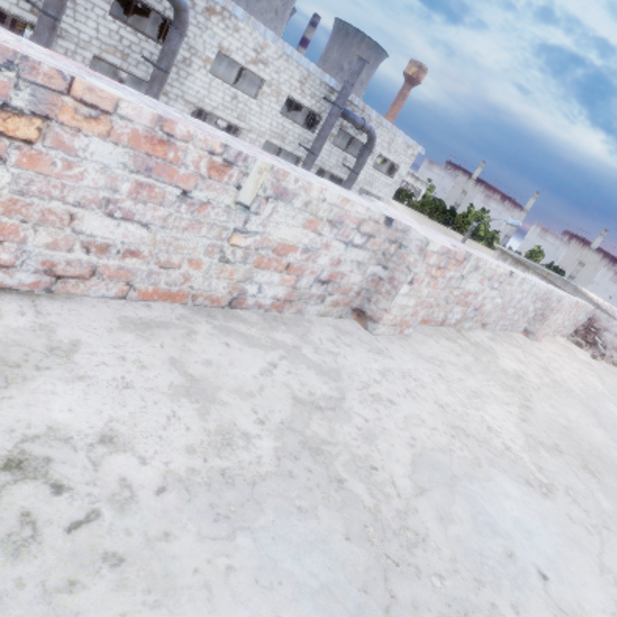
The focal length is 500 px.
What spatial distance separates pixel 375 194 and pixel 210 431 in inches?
1391

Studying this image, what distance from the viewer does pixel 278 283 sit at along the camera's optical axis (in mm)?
2926

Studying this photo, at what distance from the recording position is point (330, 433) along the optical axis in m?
2.16

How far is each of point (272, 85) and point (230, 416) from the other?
26.3 m

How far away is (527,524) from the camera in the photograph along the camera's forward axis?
2.26 metres

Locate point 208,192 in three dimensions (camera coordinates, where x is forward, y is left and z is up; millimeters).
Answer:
(2275, 415, 495)

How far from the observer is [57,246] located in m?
2.01

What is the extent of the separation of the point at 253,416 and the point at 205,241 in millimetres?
880

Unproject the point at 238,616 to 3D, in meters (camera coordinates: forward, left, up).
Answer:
(1.22, 0.16, -0.75)

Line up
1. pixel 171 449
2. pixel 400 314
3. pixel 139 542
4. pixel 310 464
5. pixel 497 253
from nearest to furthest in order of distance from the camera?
pixel 139 542 < pixel 171 449 < pixel 310 464 < pixel 400 314 < pixel 497 253

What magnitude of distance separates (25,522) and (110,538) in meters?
0.18

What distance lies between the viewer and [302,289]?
10.2 ft

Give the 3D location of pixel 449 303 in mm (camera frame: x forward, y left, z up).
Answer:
(4713, -1380, 40)

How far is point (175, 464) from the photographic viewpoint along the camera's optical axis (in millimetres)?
1585

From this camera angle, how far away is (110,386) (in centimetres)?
177

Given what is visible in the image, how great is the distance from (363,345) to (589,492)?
177cm

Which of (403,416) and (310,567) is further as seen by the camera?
(403,416)

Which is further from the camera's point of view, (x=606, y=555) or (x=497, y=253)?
(x=497, y=253)

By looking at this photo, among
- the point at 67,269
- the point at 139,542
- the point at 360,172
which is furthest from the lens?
the point at 360,172

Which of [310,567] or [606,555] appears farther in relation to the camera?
[606,555]

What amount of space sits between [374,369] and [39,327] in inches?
70.6

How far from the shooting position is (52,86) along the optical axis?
66.9 inches

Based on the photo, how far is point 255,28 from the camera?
23.1m
